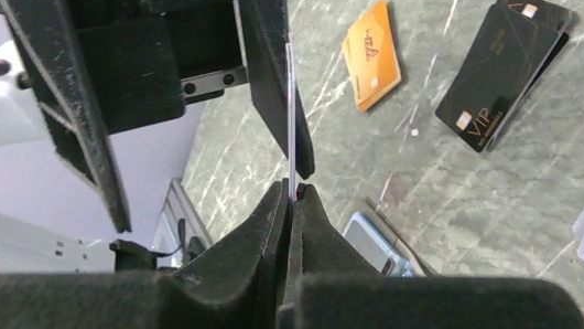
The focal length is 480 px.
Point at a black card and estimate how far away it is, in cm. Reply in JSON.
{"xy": [512, 45], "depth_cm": 29.7}
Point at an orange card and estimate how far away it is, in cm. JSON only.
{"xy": [370, 56], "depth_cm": 42.3}
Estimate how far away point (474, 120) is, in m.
0.31
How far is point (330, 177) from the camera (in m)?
0.45
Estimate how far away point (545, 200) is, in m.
0.27
